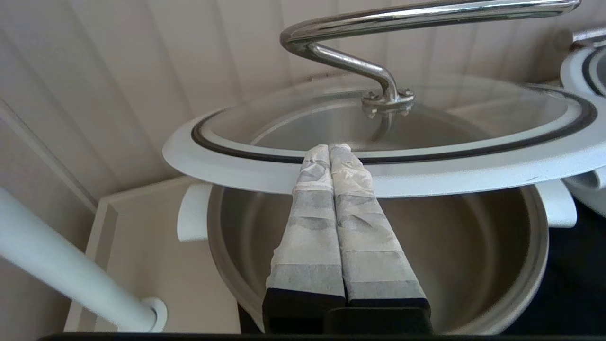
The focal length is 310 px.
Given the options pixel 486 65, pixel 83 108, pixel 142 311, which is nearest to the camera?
pixel 142 311

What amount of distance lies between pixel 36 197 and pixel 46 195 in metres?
0.016

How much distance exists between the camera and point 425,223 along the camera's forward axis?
0.386 meters

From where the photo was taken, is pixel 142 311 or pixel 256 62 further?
pixel 256 62

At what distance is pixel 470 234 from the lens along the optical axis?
0.346 meters

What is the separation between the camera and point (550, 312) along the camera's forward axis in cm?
33.1

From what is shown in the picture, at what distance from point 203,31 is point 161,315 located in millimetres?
355

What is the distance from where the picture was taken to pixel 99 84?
0.406 m

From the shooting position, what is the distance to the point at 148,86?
42.5 centimetres

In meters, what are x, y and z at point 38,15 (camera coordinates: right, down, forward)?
(-0.295, -0.177, 0.346)

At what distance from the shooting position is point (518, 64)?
550 millimetres

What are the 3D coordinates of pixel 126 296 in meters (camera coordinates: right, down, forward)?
(-0.187, 0.128, 0.325)

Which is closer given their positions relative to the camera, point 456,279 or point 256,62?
point 456,279

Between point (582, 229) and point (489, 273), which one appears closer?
point (489, 273)

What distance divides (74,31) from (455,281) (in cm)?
51.5

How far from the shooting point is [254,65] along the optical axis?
444 millimetres

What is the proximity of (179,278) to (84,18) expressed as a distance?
0.332m

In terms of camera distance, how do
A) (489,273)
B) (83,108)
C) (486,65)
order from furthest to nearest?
1. (486,65)
2. (83,108)
3. (489,273)

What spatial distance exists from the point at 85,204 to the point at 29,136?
132mm

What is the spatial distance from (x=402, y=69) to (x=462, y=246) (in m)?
0.301

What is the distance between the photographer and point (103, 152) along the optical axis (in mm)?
466

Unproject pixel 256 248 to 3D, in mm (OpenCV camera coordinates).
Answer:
(-58, 90, 381)

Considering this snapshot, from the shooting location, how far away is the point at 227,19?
1.301ft
